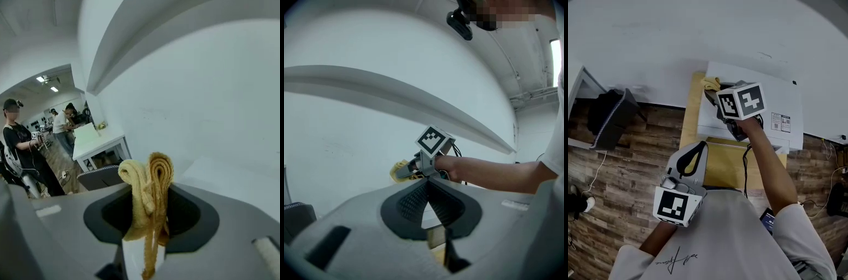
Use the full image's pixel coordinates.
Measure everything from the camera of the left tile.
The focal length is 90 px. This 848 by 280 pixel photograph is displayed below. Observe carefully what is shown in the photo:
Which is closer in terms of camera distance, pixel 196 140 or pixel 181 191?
pixel 181 191

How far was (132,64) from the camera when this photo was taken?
1.601 feet

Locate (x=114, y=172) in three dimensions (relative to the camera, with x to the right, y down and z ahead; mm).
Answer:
(-161, 206, 585)

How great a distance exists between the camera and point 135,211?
0.09 meters

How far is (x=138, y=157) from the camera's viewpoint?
1.01 m

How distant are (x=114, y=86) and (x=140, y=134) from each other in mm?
538

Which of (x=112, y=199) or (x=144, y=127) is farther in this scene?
(x=144, y=127)

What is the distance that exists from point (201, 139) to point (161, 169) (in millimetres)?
318

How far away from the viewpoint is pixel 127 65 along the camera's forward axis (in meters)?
0.53

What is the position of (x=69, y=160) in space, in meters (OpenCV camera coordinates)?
(-2.521, 0.740, 3.031)

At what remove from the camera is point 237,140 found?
204 millimetres

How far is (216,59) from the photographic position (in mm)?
164

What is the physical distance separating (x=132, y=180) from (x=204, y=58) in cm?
36.5

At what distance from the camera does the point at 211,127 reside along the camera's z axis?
0.886 ft

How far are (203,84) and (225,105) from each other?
0.323 ft

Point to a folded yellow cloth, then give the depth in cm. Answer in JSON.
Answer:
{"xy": [152, 180], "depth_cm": 8.7}

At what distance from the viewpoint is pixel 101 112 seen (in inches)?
74.61

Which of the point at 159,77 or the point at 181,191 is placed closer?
the point at 181,191
